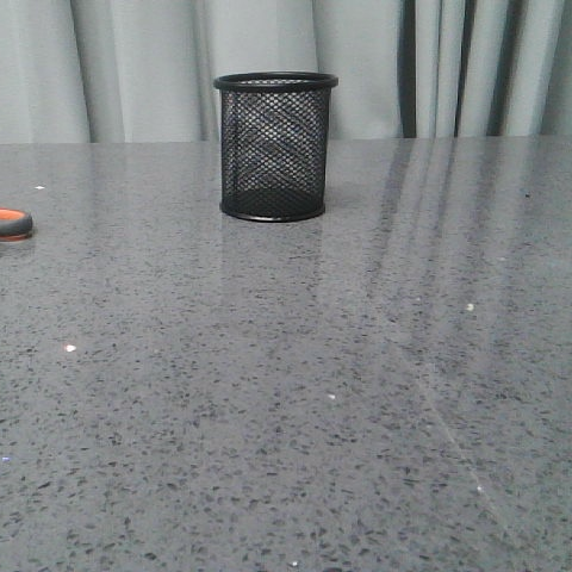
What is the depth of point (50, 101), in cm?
68.3
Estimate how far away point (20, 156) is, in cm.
74.8
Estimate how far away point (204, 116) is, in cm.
74.6
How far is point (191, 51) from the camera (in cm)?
68.4
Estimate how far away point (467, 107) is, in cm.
72.3
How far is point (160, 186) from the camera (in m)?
0.725
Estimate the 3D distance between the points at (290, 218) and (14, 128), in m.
0.462
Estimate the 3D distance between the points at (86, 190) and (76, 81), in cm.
12.7
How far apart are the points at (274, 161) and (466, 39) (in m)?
0.451
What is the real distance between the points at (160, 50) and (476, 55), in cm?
37.5
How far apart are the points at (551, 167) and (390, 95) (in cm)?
25.4
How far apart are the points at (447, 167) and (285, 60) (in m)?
0.258
